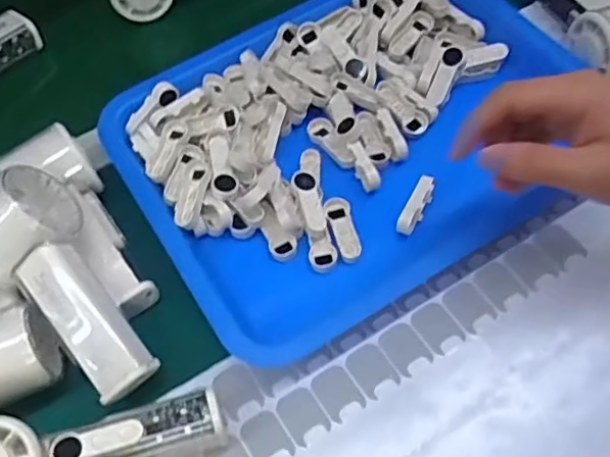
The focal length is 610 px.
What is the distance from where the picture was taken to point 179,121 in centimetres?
46.4

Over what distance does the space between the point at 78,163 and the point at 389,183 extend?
0.733 feet

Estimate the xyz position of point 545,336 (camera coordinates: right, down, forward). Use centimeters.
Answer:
(15.5, 7.0, 39.1)

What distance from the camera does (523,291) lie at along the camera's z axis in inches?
15.91

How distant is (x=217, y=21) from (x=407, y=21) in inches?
8.46

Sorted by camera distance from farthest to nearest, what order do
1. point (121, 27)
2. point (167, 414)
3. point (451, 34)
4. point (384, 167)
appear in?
point (121, 27)
point (451, 34)
point (384, 167)
point (167, 414)

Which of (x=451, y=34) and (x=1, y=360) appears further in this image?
(x=451, y=34)

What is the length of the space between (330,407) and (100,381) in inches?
5.53

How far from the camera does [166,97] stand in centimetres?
47.4

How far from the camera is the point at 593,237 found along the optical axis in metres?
0.421

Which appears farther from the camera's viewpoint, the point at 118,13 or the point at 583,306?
the point at 118,13

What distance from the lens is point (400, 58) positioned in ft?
1.660

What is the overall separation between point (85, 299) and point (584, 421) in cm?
31.1

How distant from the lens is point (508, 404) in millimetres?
368

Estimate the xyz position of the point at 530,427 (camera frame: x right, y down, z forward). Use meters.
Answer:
(0.137, 0.121, 0.361)

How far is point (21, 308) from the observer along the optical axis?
0.365 meters

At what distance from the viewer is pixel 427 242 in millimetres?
429

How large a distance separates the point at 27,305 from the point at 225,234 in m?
0.138

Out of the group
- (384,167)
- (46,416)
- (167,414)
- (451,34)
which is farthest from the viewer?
(451,34)

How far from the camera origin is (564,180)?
0.329m

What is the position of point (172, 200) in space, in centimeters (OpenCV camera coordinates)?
(-9.4, -1.9, 43.5)

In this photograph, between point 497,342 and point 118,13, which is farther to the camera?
point 118,13

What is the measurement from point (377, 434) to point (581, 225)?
20.4 centimetres
